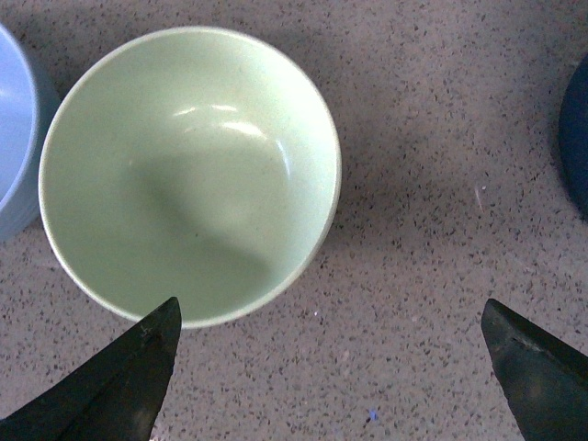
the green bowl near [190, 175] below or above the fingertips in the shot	Above
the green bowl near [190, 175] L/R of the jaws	Left
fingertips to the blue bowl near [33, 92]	16.1 cm
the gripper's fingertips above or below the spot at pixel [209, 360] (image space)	Above
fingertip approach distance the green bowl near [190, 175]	12.4 cm
